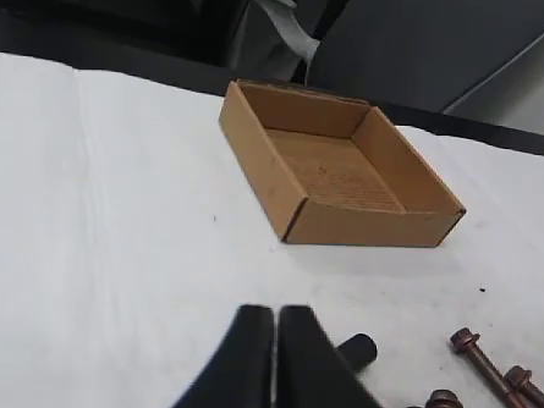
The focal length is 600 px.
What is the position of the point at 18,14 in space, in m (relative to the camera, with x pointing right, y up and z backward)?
(-0.855, 0.643, -2.035)

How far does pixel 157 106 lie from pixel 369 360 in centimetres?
27.0

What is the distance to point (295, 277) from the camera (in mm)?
390

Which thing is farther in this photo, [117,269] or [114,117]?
[114,117]

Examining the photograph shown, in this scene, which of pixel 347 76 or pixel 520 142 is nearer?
pixel 520 142

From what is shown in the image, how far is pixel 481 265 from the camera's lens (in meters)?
0.493

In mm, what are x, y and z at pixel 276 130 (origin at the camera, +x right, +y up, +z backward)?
(4, 67, -540)

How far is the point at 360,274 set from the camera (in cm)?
42.0

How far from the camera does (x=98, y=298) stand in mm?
314

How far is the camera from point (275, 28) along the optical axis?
1.375 metres

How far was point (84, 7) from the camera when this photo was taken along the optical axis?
7.073 feet

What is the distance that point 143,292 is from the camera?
1.083ft

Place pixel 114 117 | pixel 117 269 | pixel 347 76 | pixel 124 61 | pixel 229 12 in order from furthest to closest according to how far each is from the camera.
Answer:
pixel 229 12 > pixel 347 76 > pixel 124 61 > pixel 114 117 > pixel 117 269

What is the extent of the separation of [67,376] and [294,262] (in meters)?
0.172

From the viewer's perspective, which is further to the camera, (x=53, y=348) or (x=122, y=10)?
(x=122, y=10)

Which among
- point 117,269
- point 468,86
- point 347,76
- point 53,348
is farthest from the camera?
point 347,76

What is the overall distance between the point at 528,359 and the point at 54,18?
81.85 inches

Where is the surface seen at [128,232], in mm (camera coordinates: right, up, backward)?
(-86, -17, -363)

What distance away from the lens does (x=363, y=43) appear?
3.970 ft

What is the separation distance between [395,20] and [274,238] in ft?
2.828

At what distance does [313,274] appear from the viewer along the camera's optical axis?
40.0 cm

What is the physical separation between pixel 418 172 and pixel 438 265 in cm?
8.4

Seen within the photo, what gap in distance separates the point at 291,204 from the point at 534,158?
0.470m
